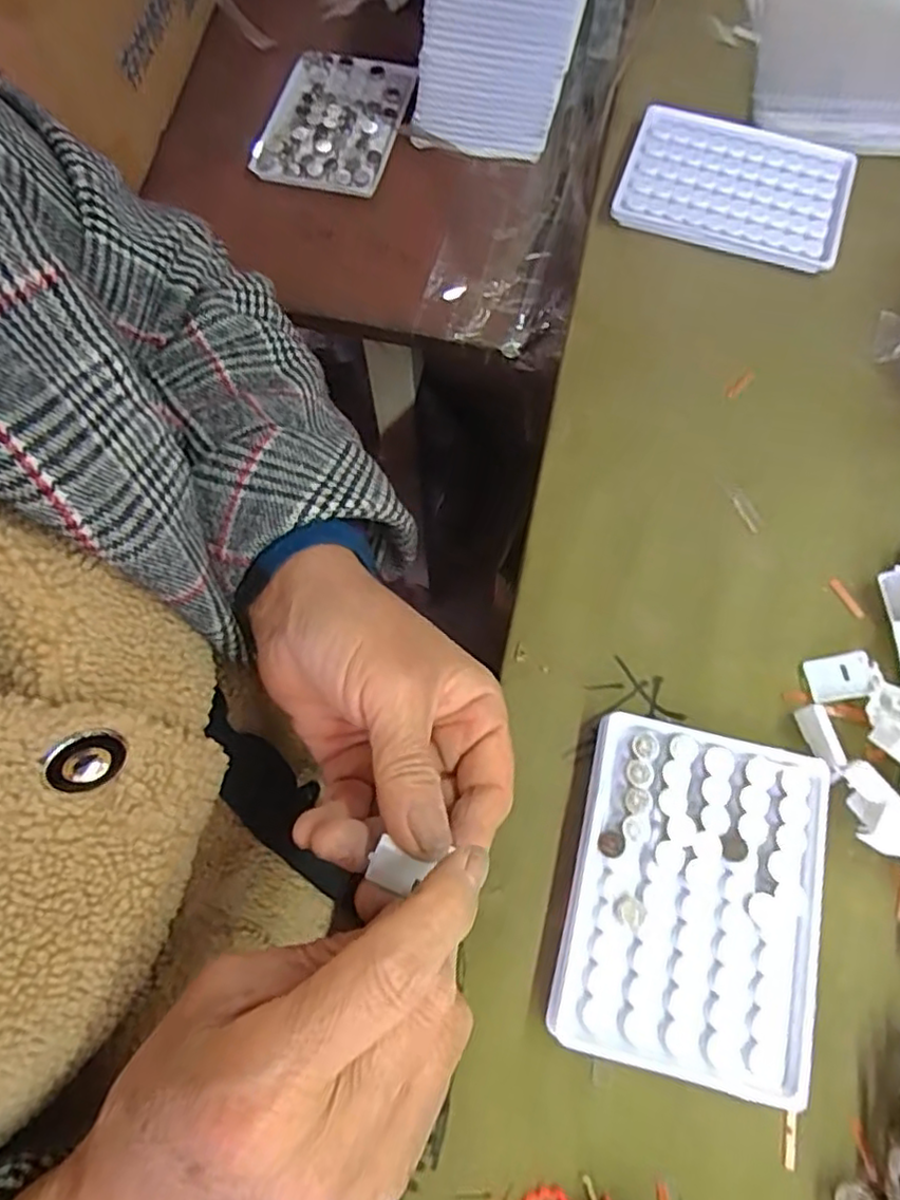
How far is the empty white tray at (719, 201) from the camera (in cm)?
41.5
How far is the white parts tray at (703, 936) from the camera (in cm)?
28.2
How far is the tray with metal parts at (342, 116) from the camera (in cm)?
50.0
